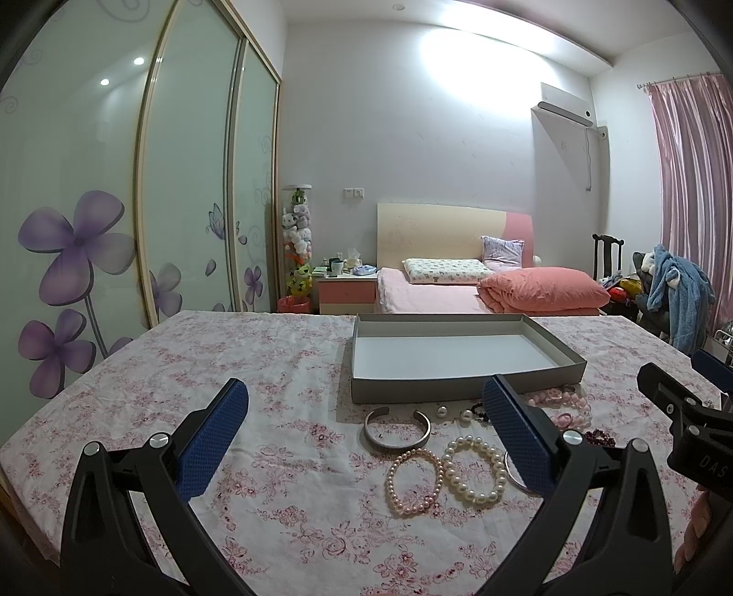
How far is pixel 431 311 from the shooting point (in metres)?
1.495

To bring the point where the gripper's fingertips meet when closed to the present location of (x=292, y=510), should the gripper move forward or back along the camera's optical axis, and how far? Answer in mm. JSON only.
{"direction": "forward", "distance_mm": 36}

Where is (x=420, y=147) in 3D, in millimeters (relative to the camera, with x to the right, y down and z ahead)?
(475, -1314, 2185)

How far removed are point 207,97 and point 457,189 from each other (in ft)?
6.774

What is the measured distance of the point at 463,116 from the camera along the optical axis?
2.091m

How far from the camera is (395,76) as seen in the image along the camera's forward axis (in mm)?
1983

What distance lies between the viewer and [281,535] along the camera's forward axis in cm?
14.2

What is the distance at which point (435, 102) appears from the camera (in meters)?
2.056

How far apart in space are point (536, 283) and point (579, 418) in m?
1.236

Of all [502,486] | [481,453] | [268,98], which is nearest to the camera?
[502,486]

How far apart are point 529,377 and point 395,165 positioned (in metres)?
2.295

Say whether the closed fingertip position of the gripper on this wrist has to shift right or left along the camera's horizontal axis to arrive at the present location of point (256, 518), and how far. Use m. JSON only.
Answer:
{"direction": "left", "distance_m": 0.082}

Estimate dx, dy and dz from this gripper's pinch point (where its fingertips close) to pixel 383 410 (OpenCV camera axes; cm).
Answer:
(1.9, 8.5, 15.8)

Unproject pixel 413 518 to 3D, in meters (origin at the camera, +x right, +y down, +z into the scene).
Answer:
(0.036, 0.165, 0.163)

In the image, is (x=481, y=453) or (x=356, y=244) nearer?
(x=481, y=453)

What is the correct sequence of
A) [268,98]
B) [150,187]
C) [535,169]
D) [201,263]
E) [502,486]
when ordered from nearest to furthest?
[502,486] < [150,187] < [201,263] < [268,98] < [535,169]

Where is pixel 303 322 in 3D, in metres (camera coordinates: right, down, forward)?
(-0.121, 0.046, 0.547)

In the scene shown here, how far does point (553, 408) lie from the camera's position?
0.270 metres

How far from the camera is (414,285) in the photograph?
1962 mm

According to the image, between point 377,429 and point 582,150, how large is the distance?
11.555 feet

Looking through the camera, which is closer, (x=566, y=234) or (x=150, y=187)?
(x=150, y=187)

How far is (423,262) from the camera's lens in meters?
2.210

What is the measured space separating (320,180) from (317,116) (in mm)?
608

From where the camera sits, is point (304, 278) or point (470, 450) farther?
point (304, 278)

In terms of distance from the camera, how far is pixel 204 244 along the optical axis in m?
1.266

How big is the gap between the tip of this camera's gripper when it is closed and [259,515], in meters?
0.155

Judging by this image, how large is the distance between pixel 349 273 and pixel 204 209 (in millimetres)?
1251
